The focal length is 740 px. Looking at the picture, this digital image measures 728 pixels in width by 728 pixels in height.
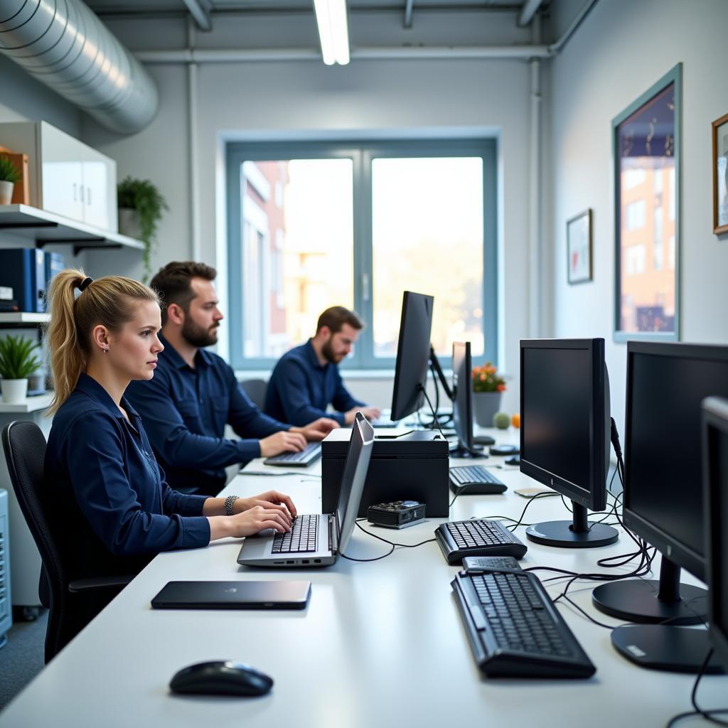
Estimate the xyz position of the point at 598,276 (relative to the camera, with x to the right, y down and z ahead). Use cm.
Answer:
(121, -45, 380)

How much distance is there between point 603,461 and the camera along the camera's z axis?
144 centimetres

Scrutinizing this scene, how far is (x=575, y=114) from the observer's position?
414 cm

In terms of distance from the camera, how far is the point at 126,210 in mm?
4473

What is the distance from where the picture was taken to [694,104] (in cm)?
267

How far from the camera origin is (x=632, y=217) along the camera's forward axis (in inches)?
131

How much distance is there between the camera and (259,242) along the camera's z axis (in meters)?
5.32

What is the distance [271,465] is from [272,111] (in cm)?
286

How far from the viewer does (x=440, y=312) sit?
5027 mm

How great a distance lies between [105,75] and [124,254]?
1.24 m

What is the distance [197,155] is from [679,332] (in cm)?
313

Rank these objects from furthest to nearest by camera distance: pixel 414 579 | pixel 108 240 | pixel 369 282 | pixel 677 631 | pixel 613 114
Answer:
pixel 369 282, pixel 108 240, pixel 613 114, pixel 414 579, pixel 677 631

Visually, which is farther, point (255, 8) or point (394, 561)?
point (255, 8)

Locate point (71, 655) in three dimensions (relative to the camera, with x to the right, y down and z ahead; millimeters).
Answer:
(-413, 412, 1047)

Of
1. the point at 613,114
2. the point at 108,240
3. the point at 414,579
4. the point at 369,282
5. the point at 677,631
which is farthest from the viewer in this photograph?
the point at 369,282

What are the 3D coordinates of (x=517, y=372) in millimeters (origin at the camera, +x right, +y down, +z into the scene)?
(992, 58, 4797)

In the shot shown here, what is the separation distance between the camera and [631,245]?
132 inches

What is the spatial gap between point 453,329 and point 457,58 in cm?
172

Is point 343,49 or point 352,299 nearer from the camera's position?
point 343,49

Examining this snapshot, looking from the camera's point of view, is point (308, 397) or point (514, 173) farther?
point (514, 173)

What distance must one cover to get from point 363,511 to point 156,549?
1.78 feet

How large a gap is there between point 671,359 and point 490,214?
403 cm

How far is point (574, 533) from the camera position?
163cm
